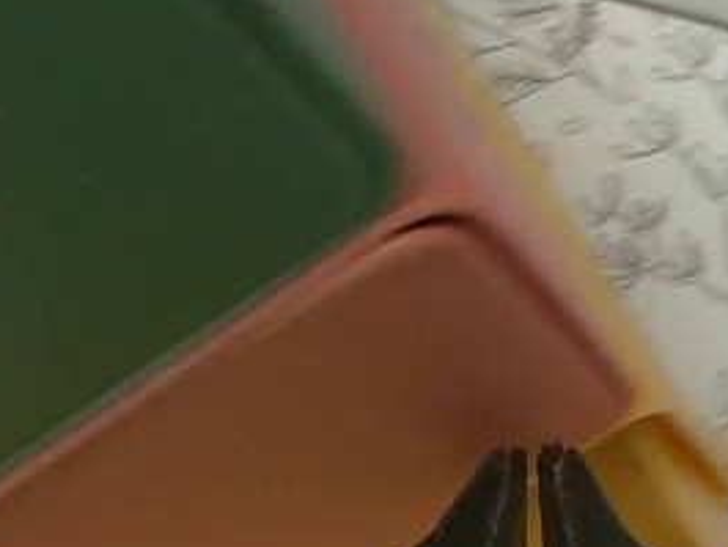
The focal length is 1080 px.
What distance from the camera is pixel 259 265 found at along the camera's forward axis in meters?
0.109

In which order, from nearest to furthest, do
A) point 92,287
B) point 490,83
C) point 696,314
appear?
point 92,287 → point 696,314 → point 490,83

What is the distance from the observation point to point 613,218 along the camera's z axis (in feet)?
0.846

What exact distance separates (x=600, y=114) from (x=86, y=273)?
0.641 ft

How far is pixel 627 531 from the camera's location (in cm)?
10.5

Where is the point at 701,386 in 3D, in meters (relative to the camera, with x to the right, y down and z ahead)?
(0.075, 0.025, 0.231)

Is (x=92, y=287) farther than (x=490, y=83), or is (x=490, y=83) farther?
(x=490, y=83)

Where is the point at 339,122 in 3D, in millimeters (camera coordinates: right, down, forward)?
(-2, -13, 99)

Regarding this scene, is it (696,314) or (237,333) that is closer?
(237,333)

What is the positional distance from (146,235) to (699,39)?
0.203m

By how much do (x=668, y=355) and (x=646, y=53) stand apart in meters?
0.083

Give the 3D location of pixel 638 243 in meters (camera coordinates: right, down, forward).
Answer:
(0.065, -0.007, 0.252)

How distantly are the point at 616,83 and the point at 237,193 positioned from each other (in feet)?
0.632

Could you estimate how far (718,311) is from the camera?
0.772 feet

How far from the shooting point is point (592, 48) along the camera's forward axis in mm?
281

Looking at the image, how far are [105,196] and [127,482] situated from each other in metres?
0.042

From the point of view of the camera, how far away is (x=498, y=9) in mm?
301

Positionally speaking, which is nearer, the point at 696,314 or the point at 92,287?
the point at 92,287

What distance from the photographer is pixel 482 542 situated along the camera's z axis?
103 mm

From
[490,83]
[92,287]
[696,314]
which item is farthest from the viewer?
[490,83]

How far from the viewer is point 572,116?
0.904ft

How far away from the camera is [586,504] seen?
114 mm

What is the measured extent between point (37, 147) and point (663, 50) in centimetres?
21.2
